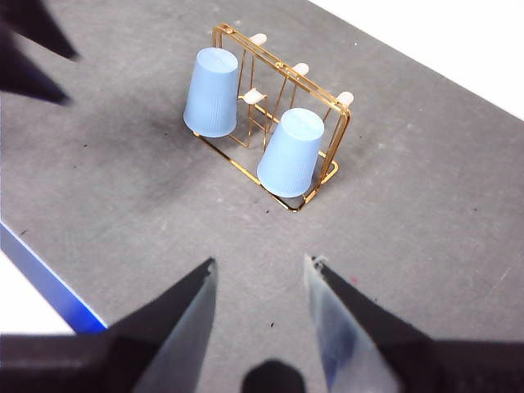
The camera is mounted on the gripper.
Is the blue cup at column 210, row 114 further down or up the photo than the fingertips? up
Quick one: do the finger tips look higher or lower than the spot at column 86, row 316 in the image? higher
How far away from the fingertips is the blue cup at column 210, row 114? 41.7 centimetres
